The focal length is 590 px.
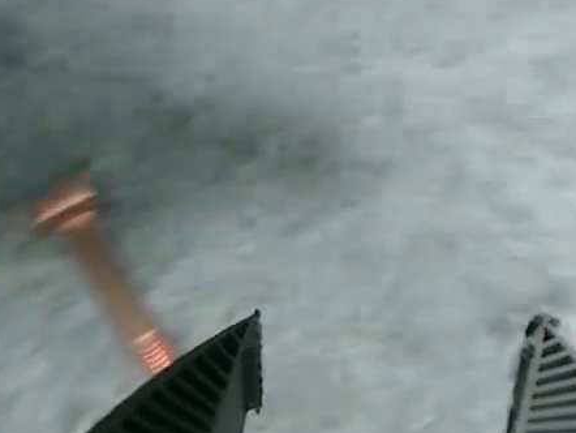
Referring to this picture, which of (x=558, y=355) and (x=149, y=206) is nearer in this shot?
(x=558, y=355)

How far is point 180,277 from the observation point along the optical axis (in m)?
0.170

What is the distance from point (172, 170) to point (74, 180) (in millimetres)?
27

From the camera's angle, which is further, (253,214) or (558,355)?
(253,214)

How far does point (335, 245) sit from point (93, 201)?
7.3cm

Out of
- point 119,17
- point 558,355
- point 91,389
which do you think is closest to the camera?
point 558,355

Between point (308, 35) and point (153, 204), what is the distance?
75 mm

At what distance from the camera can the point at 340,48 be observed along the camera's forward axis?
0.196 m

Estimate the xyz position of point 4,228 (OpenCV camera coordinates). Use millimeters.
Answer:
(-77, 3, 161)

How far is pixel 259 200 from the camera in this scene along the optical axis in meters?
0.180

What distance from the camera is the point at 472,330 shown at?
0.189 m

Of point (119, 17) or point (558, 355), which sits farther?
point (119, 17)

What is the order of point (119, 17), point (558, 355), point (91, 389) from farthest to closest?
point (119, 17)
point (91, 389)
point (558, 355)

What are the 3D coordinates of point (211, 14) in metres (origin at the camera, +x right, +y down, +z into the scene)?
(-0.024, -0.063, 0.187)

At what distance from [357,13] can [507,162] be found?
7.2 cm

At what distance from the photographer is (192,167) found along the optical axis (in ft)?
0.580

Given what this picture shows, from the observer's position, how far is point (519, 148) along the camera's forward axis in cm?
20.6

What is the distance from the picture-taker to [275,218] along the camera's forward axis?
180mm

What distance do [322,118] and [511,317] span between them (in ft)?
0.298

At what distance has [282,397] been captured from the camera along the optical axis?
0.171 meters

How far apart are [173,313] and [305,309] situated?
0.128ft

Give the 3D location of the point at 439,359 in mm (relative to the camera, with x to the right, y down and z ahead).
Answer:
(48, 45, 185)

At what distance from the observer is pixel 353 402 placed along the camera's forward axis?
17.6 centimetres
